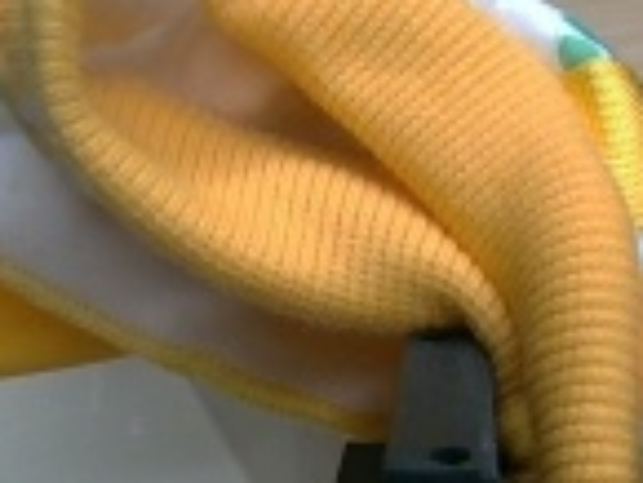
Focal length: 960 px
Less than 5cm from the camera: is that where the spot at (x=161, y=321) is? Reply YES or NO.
NO
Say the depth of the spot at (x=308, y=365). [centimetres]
~10.6cm
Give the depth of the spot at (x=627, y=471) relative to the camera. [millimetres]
~78mm
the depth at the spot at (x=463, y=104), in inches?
~3.5in
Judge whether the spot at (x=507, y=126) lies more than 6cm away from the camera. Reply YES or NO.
YES
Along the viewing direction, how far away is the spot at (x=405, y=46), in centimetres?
~9.0cm
